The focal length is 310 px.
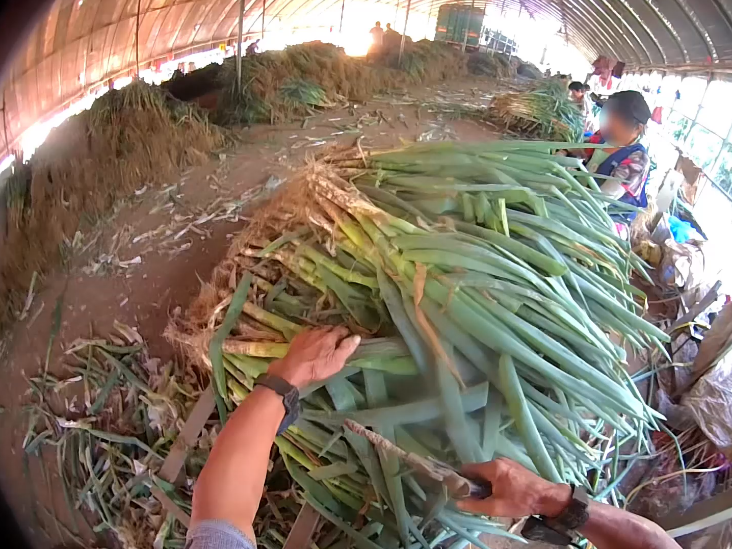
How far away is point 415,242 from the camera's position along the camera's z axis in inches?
21.12

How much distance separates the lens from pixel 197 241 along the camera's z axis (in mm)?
1553

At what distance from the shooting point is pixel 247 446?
0.302 meters

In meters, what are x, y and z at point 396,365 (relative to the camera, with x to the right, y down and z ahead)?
(0.046, 0.144, 0.485)

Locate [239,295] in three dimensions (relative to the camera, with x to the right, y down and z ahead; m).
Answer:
(-0.296, 0.043, 0.684)

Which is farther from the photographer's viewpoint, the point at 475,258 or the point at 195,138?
the point at 195,138

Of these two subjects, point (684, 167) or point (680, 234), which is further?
point (684, 167)

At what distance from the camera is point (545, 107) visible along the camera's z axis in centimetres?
290.9

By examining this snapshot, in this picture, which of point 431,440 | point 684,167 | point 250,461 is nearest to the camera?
point 250,461

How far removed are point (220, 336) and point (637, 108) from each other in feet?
5.195

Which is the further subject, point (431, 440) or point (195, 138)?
point (195, 138)

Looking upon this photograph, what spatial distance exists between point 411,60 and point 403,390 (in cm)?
716.2

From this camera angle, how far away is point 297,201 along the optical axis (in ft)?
2.528

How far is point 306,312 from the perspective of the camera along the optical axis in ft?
2.176

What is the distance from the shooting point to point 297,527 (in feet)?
1.448

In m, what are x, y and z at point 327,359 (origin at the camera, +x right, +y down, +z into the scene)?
(-0.063, 0.129, 0.472)

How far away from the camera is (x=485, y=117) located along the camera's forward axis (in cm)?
368.8

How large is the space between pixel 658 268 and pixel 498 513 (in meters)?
1.815

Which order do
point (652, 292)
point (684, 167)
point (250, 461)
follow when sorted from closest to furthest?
point (250, 461) → point (652, 292) → point (684, 167)

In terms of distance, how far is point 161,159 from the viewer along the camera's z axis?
2.161 m

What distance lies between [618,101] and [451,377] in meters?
1.288

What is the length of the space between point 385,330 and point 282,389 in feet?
0.849

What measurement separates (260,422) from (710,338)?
1.603 metres
